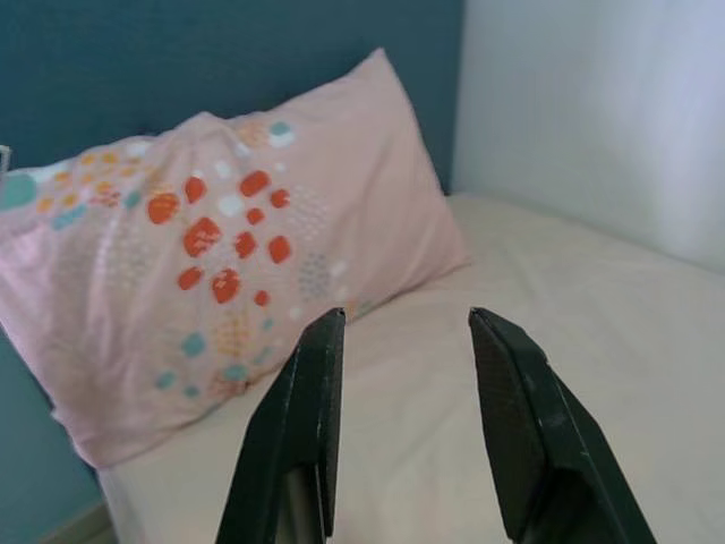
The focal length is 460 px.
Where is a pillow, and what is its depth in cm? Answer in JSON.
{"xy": [170, 261], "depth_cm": 49.5}
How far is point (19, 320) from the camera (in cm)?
47.3
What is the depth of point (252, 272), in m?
0.547
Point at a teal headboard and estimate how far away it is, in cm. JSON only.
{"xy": [99, 84], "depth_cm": 53.9}
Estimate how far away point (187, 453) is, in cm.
53.7
